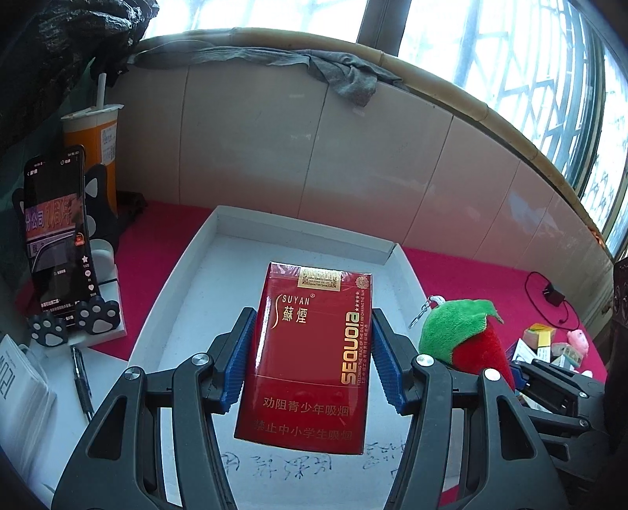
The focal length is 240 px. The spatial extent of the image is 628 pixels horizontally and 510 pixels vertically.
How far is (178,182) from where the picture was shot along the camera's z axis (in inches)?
12.86

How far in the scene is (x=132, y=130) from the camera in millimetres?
263

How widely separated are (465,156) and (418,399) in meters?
0.405

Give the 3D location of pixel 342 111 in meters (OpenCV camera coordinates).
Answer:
(0.043, -0.198, 0.284)

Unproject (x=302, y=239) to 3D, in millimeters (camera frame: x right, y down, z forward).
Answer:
(-11, -24, 320)

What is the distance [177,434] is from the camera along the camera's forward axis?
0.043 m

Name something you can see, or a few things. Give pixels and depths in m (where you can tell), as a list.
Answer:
- phone (54, 235)
- black cable (550, 294)
- pale tiled wall (353, 165): 0.333 m
- red cigarette pack (309, 357): 0.093 m
- shallow white tray (188, 274): 0.222 m
- grey rag (345, 74): 0.245 m

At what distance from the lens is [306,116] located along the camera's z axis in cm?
28.7

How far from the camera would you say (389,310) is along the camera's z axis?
27.6cm

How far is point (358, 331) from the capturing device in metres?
0.100

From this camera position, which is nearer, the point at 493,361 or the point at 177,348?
the point at 493,361

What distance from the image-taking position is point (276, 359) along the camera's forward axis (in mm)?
92

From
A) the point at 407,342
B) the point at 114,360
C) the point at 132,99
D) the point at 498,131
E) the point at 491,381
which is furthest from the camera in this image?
the point at 498,131

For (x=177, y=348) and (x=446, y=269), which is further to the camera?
(x=446, y=269)

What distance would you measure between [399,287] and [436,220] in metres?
0.182

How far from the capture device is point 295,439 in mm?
73

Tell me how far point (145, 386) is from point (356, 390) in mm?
80

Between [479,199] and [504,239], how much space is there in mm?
156
